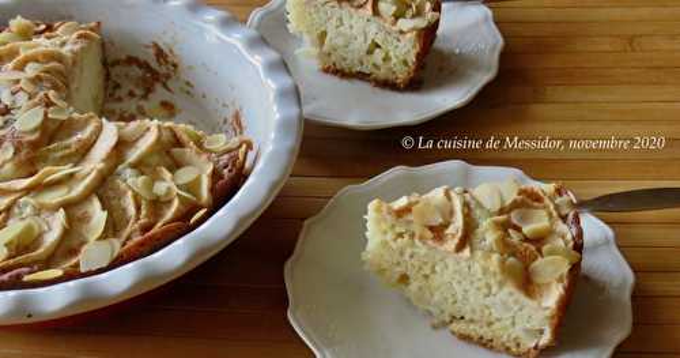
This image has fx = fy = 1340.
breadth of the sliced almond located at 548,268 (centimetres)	1.0
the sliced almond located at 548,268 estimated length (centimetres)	1.7
